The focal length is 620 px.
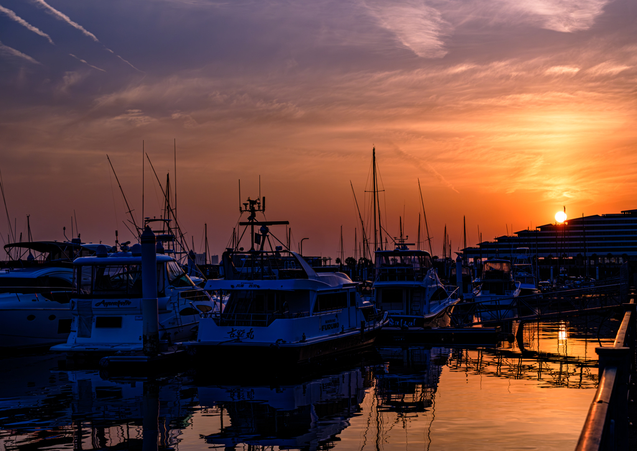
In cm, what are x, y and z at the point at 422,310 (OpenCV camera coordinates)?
(560, 459, 3369)

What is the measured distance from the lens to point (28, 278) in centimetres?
3169

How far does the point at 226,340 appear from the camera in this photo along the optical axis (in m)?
22.0

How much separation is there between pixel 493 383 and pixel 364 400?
4.69 metres

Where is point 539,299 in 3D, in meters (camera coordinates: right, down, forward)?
(17.81, 6.00, 50.28)

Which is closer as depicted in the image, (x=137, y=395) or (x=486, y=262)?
(x=137, y=395)

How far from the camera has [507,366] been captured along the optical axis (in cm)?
2403

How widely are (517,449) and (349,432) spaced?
3.92 m

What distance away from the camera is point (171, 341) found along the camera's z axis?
24.7 metres

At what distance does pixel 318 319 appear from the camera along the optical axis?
23906 millimetres

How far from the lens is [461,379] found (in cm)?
2158

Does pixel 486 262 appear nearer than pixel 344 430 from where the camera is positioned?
No

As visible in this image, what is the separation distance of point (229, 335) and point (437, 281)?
1701 centimetres

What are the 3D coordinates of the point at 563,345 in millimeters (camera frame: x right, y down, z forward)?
(11768, 5772, 29859)

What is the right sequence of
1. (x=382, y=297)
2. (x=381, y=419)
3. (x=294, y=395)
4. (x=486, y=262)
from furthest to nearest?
(x=486, y=262) → (x=382, y=297) → (x=294, y=395) → (x=381, y=419)

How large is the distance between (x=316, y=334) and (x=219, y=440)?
9.75 m

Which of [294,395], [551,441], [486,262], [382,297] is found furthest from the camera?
[486,262]

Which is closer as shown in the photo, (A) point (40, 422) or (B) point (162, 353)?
(A) point (40, 422)

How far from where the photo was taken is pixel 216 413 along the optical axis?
16.6m

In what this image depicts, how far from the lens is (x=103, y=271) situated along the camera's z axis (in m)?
25.2

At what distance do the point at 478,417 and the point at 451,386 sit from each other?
15.0ft

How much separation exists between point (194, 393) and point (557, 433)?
10533 millimetres

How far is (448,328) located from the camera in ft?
103
